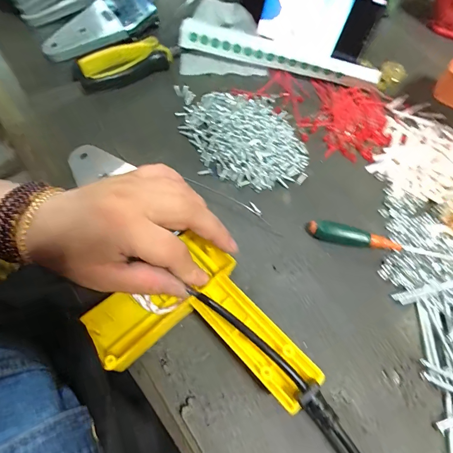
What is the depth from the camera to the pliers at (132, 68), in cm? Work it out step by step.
Edges: (74, 80), (176, 46)
True size across the view ≈ 11.8 cm
Size in the image = √((176 - 74)² + (80 - 46)²) = 108 px
Focal length ≈ 310 px
Distance from the camera = focal length · true size / size in the image = 310 · 11.8 / 108 = 33.9 cm
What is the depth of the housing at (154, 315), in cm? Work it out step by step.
Edges: (186, 231), (312, 382)
True size across the view ≈ 13.6 cm
Size in the image = √((312 - 186)² + (382 - 231)²) = 197 px
Distance from the camera = focal length · true size / size in the image = 310 · 13.6 / 197 = 21.4 cm
